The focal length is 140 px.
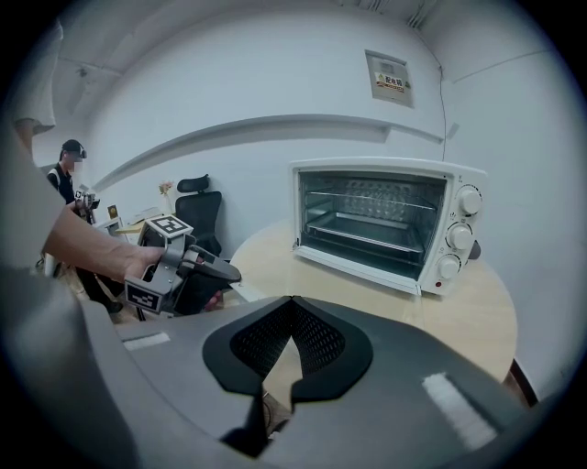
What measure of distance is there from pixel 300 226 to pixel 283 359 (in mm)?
308

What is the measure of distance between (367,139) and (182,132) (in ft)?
5.432

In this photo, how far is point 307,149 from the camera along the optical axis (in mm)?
1080

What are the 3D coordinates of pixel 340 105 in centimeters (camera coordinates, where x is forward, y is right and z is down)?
(81.7, 35.3, -95.7)

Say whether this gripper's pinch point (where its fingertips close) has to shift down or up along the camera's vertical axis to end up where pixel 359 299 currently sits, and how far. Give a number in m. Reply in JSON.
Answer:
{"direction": "down", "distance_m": 0.091}

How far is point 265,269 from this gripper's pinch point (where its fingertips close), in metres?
0.277

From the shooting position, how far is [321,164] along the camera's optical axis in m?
0.284

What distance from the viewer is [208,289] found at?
0.209 meters

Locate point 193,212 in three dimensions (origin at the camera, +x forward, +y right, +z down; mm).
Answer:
(1131, -954, -168)

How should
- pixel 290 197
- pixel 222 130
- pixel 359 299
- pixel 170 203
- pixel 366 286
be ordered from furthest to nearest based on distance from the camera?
pixel 170 203, pixel 222 130, pixel 290 197, pixel 366 286, pixel 359 299

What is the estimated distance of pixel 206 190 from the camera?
4.007 feet

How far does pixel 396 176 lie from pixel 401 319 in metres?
0.274

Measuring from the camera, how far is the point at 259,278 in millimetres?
334

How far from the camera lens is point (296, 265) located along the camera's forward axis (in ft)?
1.262

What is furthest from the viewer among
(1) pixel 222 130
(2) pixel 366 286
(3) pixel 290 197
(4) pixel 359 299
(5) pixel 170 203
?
(5) pixel 170 203

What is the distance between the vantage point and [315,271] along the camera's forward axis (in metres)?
0.354

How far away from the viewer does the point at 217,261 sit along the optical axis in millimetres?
223

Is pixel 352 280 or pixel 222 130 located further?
pixel 222 130

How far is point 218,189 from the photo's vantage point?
1.218m

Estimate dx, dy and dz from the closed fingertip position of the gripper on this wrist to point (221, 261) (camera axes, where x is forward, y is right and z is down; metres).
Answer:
(0.124, -0.125, 0.003)

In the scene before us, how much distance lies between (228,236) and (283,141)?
1084mm

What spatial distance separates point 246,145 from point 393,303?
1.383m

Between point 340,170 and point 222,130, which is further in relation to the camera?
point 222,130

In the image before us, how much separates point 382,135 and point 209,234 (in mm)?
1644

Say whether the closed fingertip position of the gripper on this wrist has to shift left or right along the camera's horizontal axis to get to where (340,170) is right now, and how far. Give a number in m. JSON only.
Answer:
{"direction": "right", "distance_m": 0.105}

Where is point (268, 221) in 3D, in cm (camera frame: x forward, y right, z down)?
(132.6, -25.4, -9.3)
